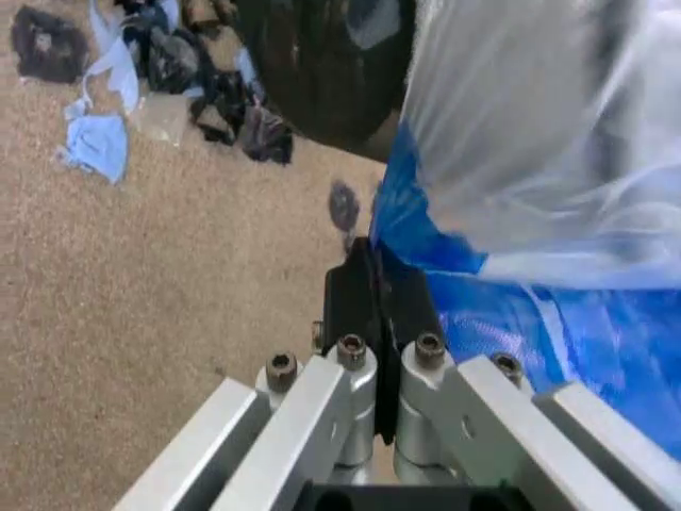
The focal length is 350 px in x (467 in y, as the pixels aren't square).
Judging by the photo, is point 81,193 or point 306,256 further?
point 306,256

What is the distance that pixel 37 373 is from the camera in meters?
0.311

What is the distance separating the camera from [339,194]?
0.570m

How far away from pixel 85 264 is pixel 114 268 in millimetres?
25

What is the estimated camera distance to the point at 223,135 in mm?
445

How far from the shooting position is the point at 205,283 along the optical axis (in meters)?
0.414

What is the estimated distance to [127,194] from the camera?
0.372m

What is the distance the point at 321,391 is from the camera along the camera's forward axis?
75mm

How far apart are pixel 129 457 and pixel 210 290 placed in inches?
6.04

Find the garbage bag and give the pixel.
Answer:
[531, 139]

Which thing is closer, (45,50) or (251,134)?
(45,50)

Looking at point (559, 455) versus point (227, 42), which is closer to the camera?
point (559, 455)

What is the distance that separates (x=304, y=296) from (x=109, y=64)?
0.315 meters

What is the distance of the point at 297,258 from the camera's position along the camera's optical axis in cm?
50.2

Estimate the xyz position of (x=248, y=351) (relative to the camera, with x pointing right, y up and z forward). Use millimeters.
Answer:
(-119, -88, 437)

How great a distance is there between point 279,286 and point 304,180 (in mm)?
133

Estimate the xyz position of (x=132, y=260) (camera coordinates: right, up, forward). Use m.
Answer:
(-0.228, 0.000, 0.368)

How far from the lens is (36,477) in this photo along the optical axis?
0.301m
